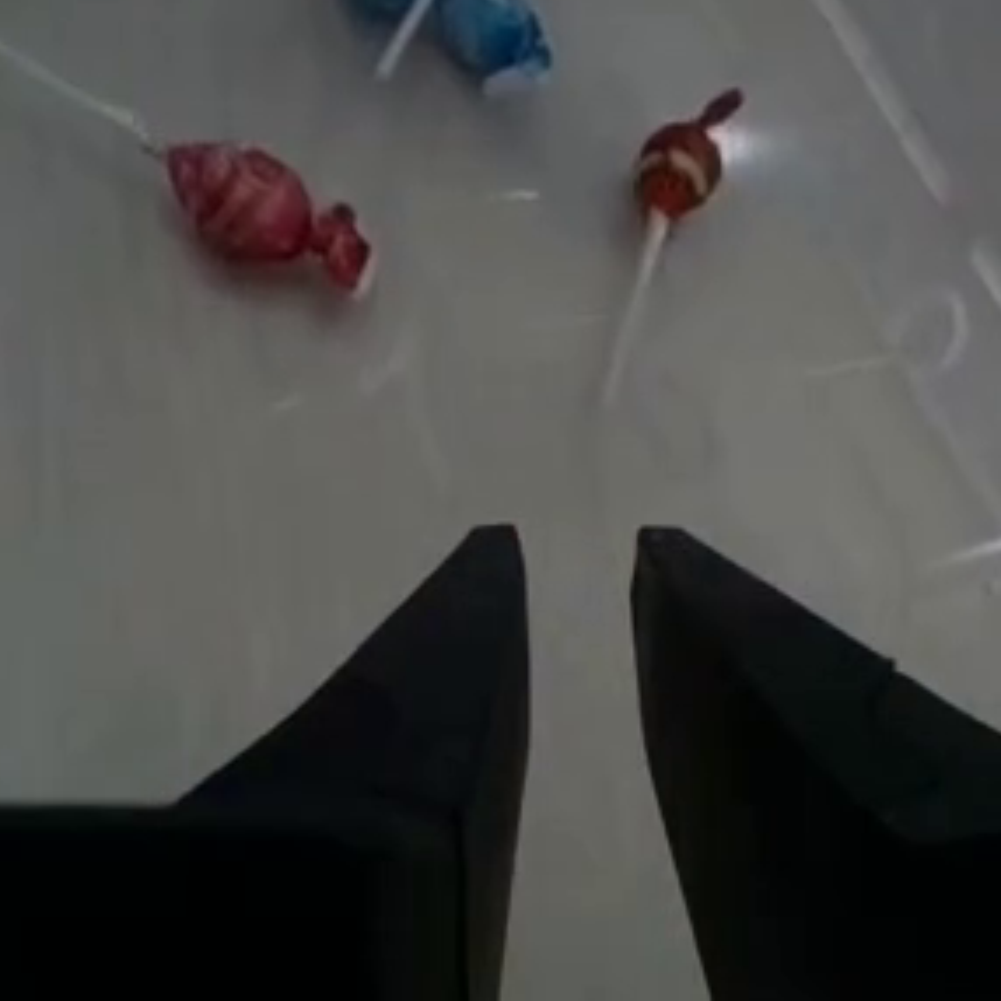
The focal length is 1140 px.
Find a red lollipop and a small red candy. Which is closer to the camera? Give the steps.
Red lollipop: at (684, 159), depth ≈ 25.1 cm
Small red candy: at (239, 194), depth ≈ 20.3 cm
Compare the depths: 20.3 < 25.1
Closer: small red candy
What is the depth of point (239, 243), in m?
0.204
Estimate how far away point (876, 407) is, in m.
0.253
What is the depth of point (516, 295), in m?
0.233
